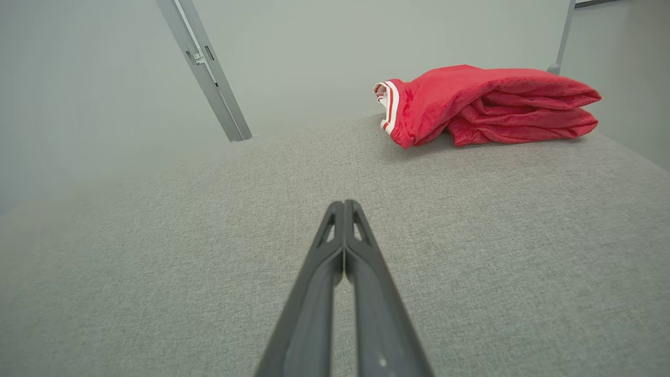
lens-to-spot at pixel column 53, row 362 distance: 192 mm.
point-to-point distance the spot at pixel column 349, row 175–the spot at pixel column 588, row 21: 3502 mm.
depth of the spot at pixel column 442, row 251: 198 mm.
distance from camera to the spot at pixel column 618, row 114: 1244 mm.
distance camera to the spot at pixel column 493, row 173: 253 mm.
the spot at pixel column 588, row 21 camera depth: 2278 mm.
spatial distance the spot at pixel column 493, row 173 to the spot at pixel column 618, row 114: 1687 mm.
